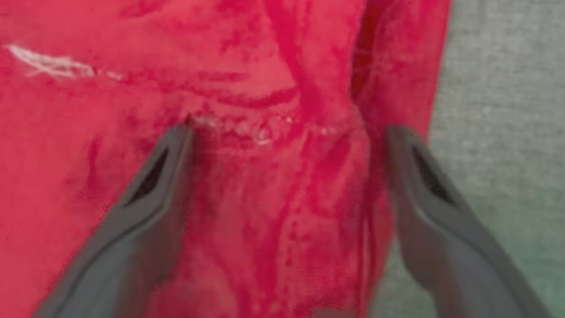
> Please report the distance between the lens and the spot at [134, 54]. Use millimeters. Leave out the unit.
106
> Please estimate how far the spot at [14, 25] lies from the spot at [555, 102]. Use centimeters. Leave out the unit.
12.3
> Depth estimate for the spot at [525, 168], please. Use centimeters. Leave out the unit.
9.5
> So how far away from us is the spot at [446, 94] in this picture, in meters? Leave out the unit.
0.101
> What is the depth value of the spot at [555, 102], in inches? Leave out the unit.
3.8
